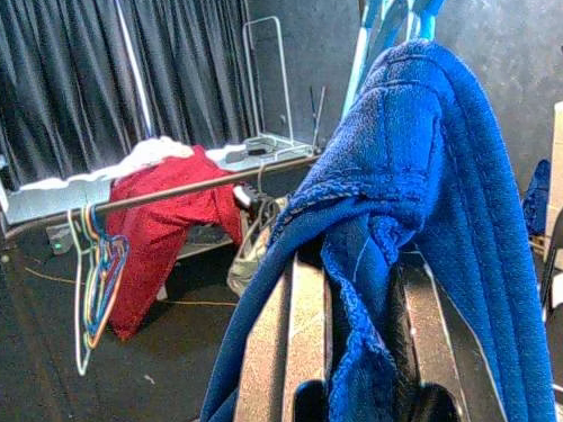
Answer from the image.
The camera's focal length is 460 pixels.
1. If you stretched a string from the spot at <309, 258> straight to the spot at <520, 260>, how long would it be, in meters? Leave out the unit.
0.048
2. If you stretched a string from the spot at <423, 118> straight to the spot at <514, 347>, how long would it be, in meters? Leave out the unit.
0.052
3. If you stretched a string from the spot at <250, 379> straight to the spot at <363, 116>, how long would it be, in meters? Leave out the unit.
0.057
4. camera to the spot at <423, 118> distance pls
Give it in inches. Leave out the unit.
3.7
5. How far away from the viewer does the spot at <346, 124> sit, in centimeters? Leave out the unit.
10.0
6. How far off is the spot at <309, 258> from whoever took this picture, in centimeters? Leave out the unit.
8.4
